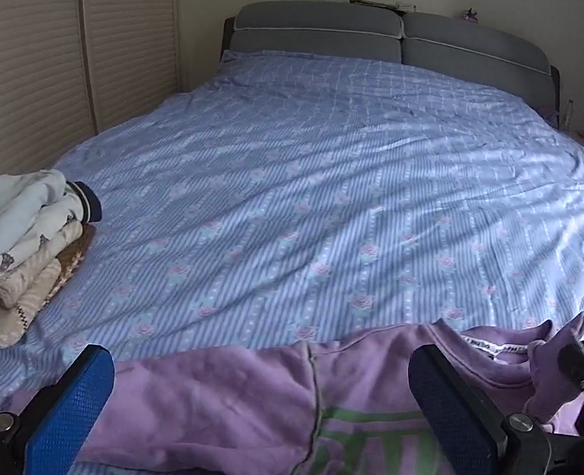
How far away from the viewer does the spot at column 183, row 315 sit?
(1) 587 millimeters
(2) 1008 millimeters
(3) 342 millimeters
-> (3) 342 millimeters
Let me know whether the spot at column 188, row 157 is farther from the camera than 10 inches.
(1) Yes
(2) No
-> (1) Yes
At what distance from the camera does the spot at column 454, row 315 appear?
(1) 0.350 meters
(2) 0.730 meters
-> (1) 0.350 meters
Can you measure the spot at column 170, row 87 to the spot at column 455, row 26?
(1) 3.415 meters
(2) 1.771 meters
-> (2) 1.771 meters
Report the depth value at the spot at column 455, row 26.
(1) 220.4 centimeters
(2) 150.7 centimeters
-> (2) 150.7 centimeters
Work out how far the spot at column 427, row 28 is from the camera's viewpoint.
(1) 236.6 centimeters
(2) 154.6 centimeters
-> (2) 154.6 centimeters
